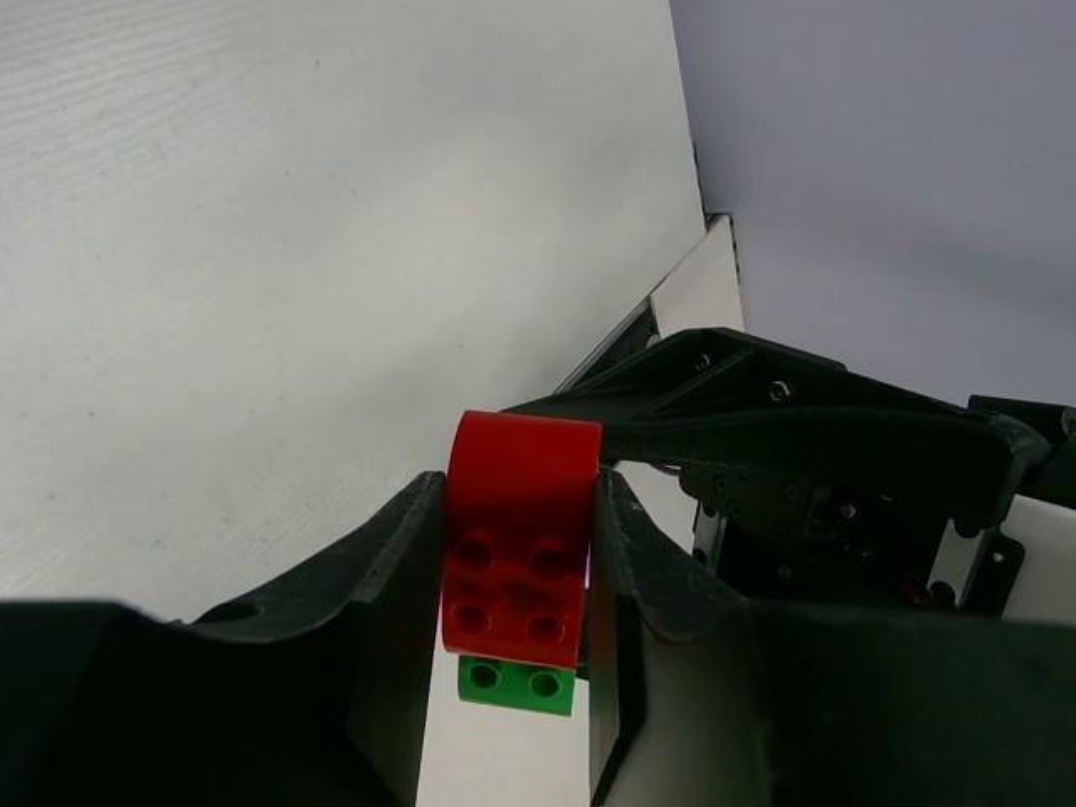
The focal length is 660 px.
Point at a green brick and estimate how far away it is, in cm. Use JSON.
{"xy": [510, 685], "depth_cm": 16.7}
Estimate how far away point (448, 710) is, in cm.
52.1
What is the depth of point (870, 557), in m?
0.19
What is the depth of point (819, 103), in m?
0.62
